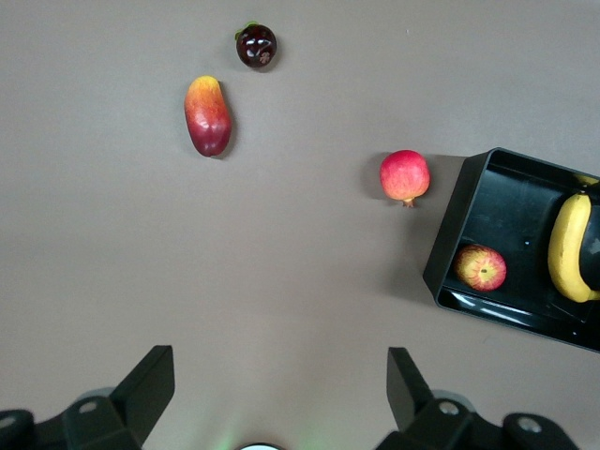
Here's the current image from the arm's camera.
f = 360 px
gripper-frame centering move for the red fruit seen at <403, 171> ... 157 millimetres right, then 114 millimetres up
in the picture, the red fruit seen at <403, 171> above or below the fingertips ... above
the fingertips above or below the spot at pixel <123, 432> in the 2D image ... above
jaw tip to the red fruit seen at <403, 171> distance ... 428 millimetres
